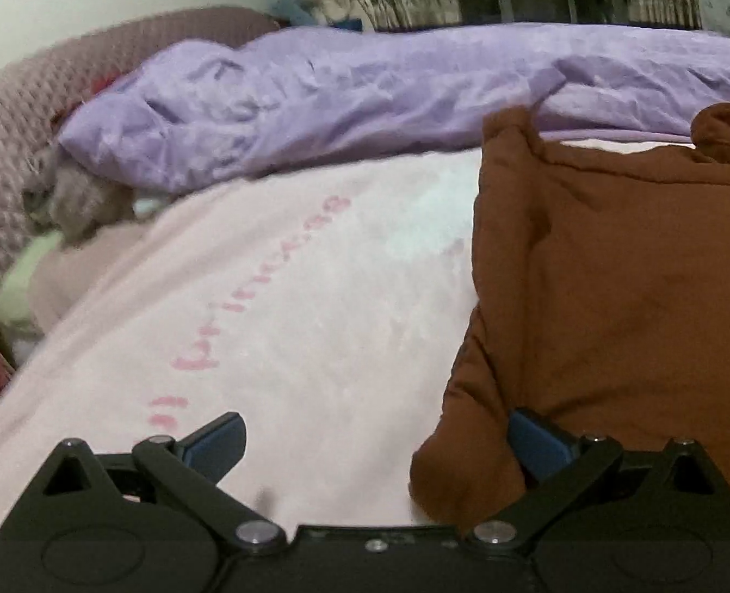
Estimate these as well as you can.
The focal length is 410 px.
Input: Along the viewing direction, how far away is the soft brown garment at 641,316? Roughly is fine. Reply in plain English.
Output: Estimated at 0.13 m.
Input: How far away from the viewer does the point at 248,273 sit? Roughly is fine. Reply in plain English.
Output: Approximately 0.32 m.
Input: How far are the soft brown garment at 641,316 and the point at 209,327 from each other? Roughly is fine. Reply in plain English.
Output: About 0.26 m, straight-line.
Input: How much larger is the depth of the point at 610,7 than that of the point at 545,178? Roughly is fine. Reply in plain English.
Output: My estimate is 1.72 m.
Input: dist the point at 545,178 to the point at 289,270? Roughly is fine. Reply in plain English.
Output: My estimate is 0.19 m.
Input: depth from camera for the point at 542,195
Roughly is fine. Reply in plain English.
Output: The point at 542,195 sits about 0.20 m away.
